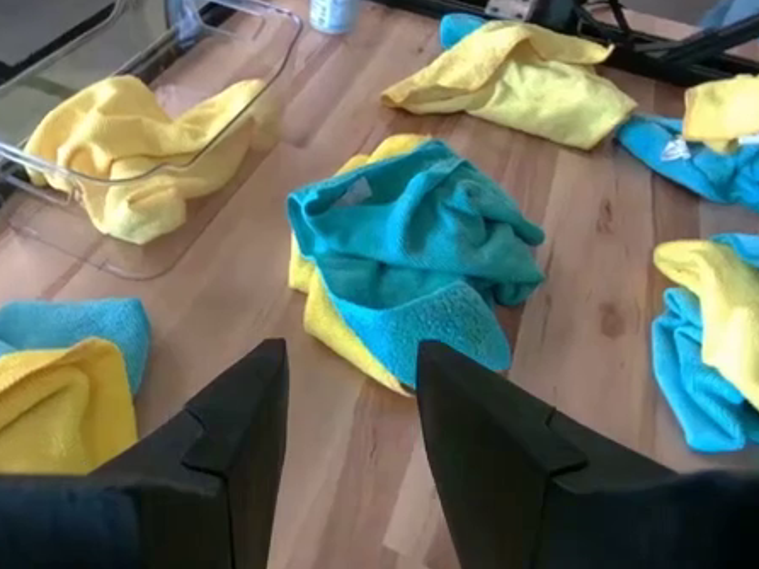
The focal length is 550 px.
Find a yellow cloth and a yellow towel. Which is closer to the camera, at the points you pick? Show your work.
Yellow cloth: pixel (514, 77), depth ≈ 56.1 cm
Yellow towel: pixel (744, 300), depth ≈ 35.6 cm
Depths: 35.6 < 56.1
Closer to the camera: yellow towel
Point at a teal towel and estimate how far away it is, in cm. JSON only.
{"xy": [416, 234], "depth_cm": 37.5}
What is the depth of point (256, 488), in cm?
7.2
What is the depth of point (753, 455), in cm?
34.9
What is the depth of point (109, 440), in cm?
29.9
